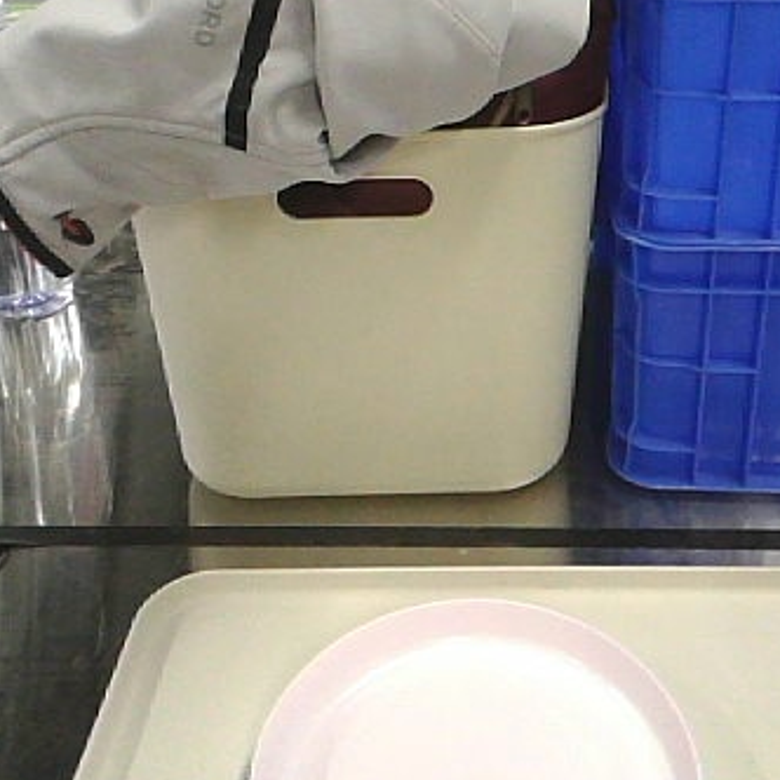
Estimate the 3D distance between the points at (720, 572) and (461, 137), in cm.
26.2
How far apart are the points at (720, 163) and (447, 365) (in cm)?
17.9
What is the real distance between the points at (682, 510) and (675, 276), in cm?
14.6
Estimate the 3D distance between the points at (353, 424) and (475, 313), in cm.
9.6
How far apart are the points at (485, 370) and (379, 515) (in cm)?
11.7
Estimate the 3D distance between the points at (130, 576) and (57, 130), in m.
0.270
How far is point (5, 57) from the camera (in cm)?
47.8
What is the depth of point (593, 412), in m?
0.742
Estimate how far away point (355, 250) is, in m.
0.589
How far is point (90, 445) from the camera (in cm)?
72.8
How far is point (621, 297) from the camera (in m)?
0.656
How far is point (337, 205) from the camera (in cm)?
58.8
